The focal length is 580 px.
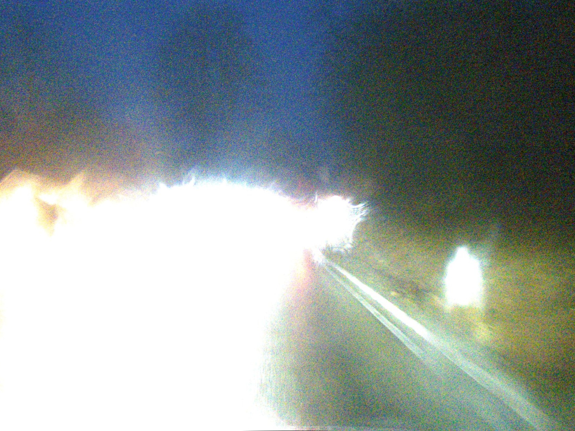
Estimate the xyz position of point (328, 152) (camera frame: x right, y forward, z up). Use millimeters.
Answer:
(2322, 33122, 3420)

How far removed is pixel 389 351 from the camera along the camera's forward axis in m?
6.93

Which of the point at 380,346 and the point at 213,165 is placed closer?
the point at 380,346

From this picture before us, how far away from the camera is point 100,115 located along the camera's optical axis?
3639 centimetres

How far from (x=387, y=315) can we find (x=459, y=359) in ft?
7.77

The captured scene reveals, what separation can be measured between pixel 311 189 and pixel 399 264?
17.2 m

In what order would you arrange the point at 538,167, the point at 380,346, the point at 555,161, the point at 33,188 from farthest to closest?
the point at 33,188
the point at 538,167
the point at 555,161
the point at 380,346

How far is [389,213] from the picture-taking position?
102 ft

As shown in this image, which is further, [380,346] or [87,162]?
[87,162]

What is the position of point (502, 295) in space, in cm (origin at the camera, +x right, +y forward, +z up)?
(341, 920, -120)

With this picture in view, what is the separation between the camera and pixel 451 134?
22714 millimetres

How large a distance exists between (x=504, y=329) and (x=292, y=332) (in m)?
2.74

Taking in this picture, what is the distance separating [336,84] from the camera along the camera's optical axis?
80.8 feet

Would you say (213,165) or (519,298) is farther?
(213,165)

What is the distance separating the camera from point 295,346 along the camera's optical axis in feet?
23.4

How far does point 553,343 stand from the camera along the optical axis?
6884 mm

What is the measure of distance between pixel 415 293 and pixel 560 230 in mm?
3460

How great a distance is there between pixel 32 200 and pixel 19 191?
70.7 inches

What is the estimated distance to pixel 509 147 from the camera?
1703 centimetres

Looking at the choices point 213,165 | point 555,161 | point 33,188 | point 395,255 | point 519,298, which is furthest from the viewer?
point 213,165

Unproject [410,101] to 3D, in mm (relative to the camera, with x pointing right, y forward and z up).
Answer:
(5071, 23970, 4510)

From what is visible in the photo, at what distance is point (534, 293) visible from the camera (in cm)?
864

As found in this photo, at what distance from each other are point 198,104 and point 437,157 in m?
48.3
